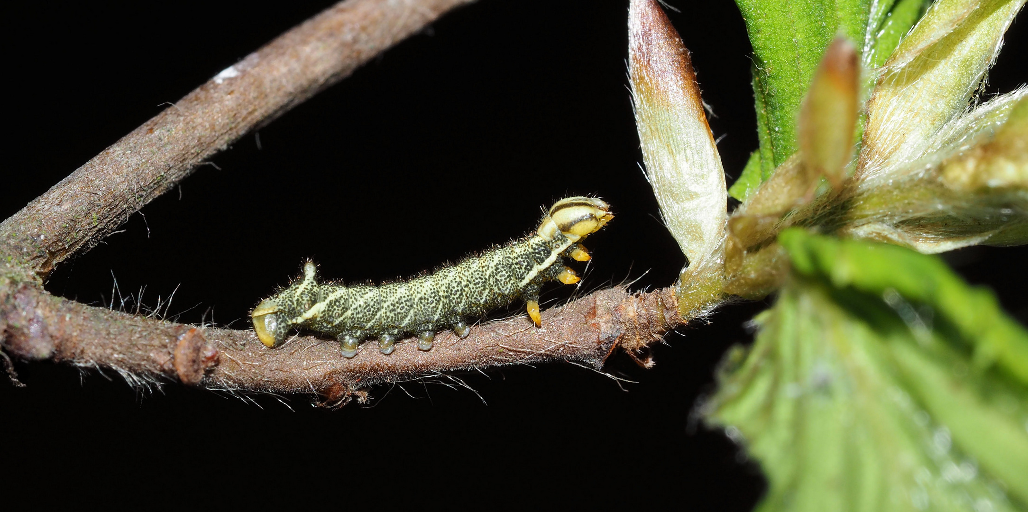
The hairy twig at (308, 352) sits 0.038 metres from the camera.
